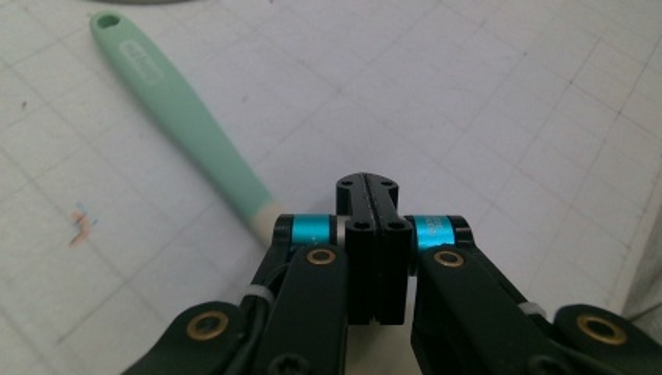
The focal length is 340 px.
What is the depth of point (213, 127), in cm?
12.2
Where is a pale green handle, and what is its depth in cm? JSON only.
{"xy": [161, 89], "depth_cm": 12.5}
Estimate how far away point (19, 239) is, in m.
0.10
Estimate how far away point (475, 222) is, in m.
0.12
